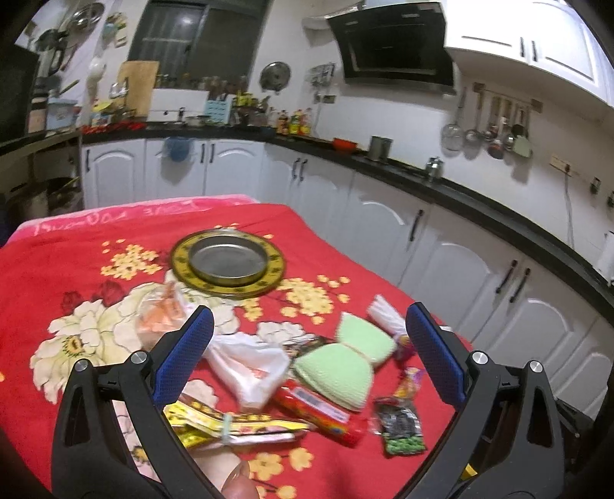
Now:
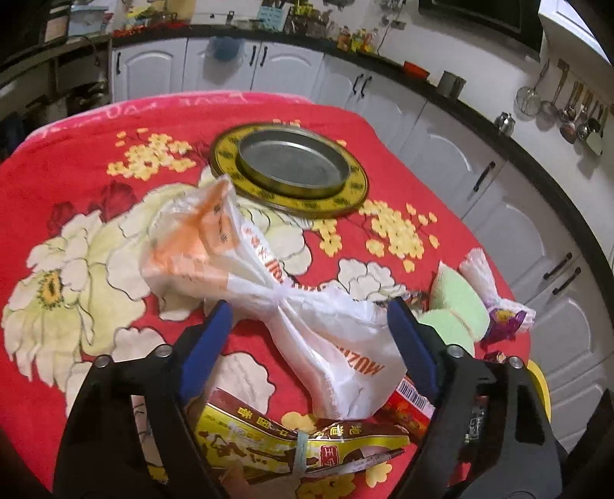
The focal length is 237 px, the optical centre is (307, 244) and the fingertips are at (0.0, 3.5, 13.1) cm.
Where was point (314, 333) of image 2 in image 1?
[231, 359]
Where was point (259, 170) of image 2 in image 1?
[203, 270]
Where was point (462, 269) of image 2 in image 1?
[368, 313]
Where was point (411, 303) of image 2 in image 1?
[312, 344]
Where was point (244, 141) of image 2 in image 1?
[193, 248]
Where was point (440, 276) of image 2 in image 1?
[342, 322]
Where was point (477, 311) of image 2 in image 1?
[376, 341]
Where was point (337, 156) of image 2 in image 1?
[261, 249]
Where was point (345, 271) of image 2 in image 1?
[263, 329]
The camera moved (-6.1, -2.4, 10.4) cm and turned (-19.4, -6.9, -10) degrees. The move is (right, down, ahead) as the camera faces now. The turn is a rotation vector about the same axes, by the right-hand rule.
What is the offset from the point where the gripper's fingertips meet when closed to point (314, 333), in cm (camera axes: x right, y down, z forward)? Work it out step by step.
Same point in image 1: (231, 359)
Lens distortion: too large to triangulate
Depth by eye ≈ 11.6 cm
Right of the camera ≈ 0.4 cm
Down from the camera ≈ 4.6 cm
From the fingertips = (right, down, depth) - fingertips = (0.4, 4.6, 11.6) - (0.0, 3.5, 13.1) = (0.4, 1.1, -1.5) cm
Between the fingers? yes
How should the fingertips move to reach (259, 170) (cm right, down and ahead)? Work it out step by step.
Same point in image 1: (203, 270)
Lens distortion: too large to triangulate
Depth by eye ≈ 22.6 cm
Right of the camera ≈ -4.8 cm
Down from the camera ≈ -7.4 cm
From the fingertips = (right, down, depth) - fingertips = (-4.8, -7.4, 22.6) - (0.0, 3.5, 13.1) = (-4.8, -10.9, 9.5) cm
Between the fingers? no
